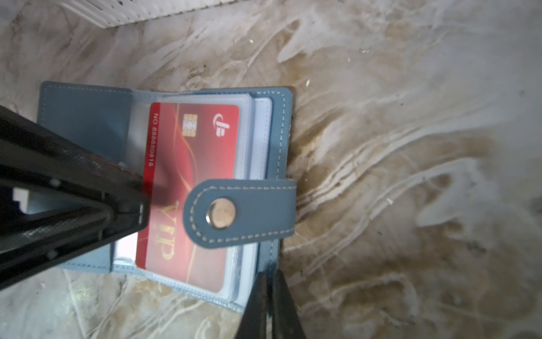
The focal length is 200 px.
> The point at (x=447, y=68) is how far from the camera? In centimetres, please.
About 8.1 centimetres.
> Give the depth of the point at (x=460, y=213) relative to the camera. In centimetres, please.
The depth is 7.8 centimetres.
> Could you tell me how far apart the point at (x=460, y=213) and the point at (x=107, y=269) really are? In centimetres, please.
About 17.4 centimetres apart.
